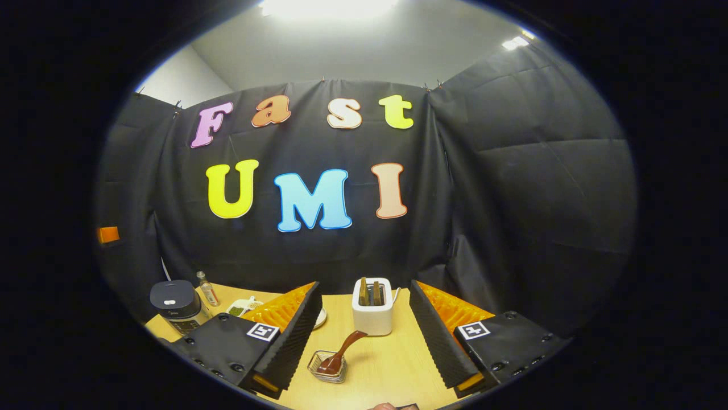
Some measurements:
### Give the depth of point (475, 166) relative to the camera.
approx. 78.0 cm

### How much farther from the camera is point (468, 214) than the toaster at (372, 304)?
approx. 38.0 cm

### How far is point (447, 175) to the toaster at (372, 304)?
approx. 88.6 cm

### Estimate the distance between the camera and point (443, 285).
approx. 91.4 cm

